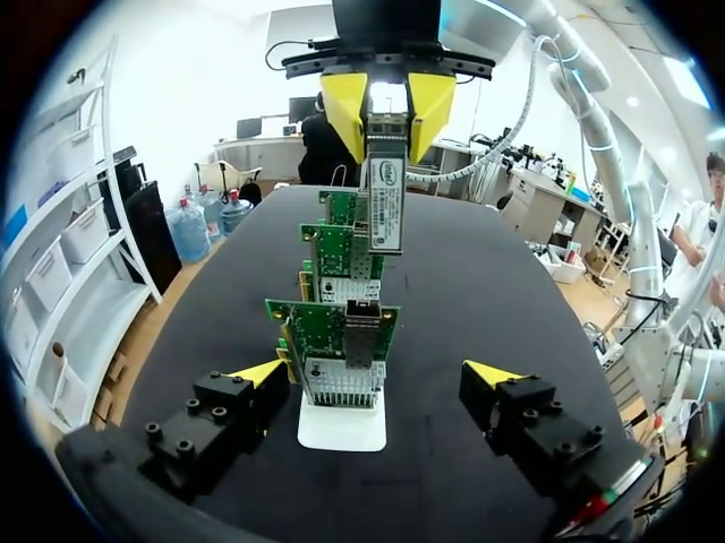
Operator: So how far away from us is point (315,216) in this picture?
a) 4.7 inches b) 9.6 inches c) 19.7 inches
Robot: c
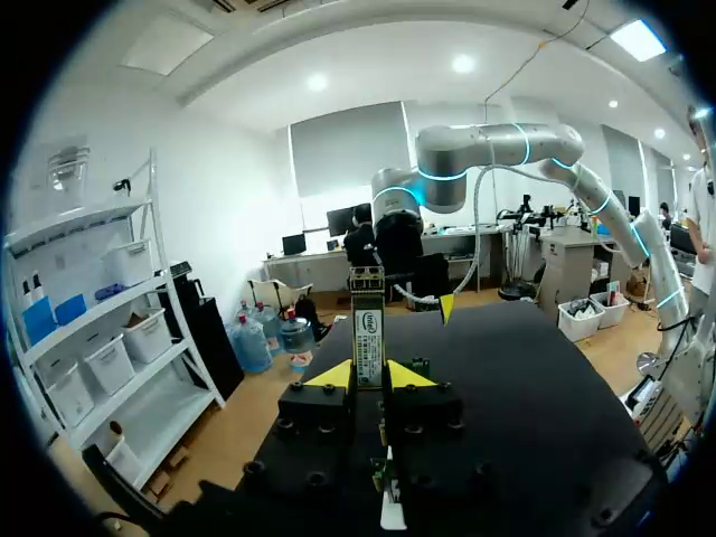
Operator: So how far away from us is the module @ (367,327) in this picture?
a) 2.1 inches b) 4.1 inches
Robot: b
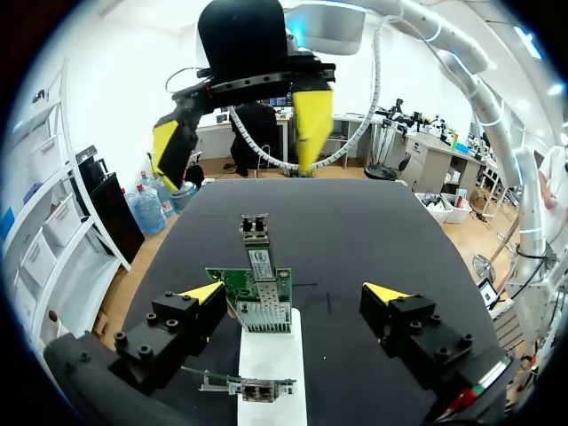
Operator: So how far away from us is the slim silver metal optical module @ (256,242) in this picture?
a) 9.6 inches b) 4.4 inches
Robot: b
